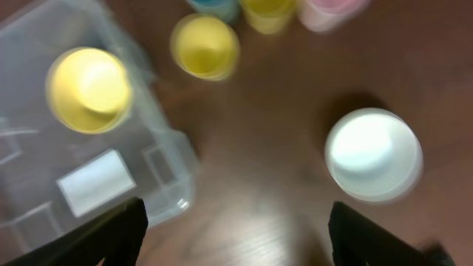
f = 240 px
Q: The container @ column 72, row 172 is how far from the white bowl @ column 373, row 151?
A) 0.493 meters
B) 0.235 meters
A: A)
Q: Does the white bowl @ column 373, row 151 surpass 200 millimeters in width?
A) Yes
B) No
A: B)
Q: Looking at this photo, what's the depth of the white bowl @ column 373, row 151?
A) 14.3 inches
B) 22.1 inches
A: A)
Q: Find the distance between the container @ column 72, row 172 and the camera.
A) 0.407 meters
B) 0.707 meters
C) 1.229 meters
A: A)
